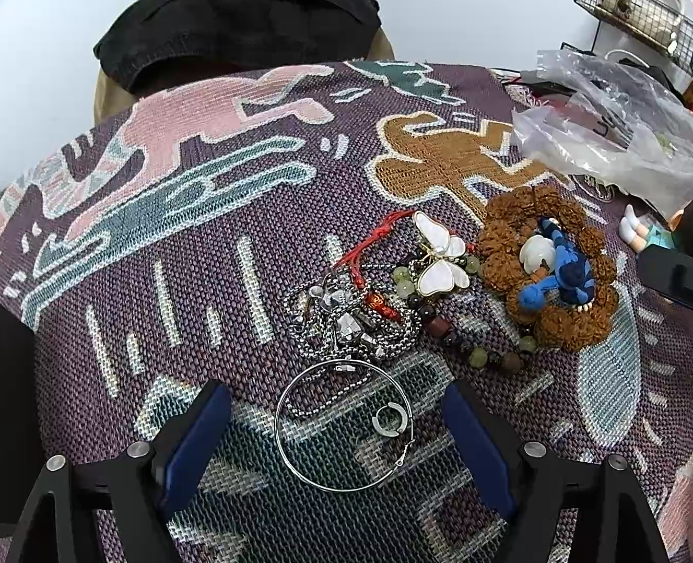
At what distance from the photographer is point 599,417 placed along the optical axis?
108mm

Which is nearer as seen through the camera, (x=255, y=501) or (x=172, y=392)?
(x=255, y=501)

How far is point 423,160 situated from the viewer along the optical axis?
20.8 centimetres

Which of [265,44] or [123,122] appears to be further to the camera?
[265,44]

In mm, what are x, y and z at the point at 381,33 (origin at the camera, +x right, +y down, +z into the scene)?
(64, -430, 433)

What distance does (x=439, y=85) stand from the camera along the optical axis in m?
0.294

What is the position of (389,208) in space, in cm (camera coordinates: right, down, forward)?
(2.4, -4.1, 17.8)

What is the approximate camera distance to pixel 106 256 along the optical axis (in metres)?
0.155

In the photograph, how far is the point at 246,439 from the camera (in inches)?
4.16

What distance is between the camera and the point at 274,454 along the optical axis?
4.06 inches

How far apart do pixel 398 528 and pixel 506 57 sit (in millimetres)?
994

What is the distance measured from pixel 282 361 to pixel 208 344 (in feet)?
0.112

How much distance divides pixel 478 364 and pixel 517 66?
0.899 m

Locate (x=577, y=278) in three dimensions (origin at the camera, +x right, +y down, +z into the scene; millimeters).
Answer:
(94, -3, 106)

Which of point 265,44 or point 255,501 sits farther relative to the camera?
point 265,44

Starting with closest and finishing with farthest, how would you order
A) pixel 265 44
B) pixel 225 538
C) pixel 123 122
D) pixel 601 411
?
pixel 225 538 → pixel 601 411 → pixel 123 122 → pixel 265 44

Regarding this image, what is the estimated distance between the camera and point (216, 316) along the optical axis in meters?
0.136

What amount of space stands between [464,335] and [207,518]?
0.424 feet

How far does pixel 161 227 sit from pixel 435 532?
0.673ft

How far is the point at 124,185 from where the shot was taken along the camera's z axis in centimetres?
19.6

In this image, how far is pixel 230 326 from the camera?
0.436 ft

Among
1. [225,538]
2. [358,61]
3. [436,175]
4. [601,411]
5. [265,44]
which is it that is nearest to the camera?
[225,538]
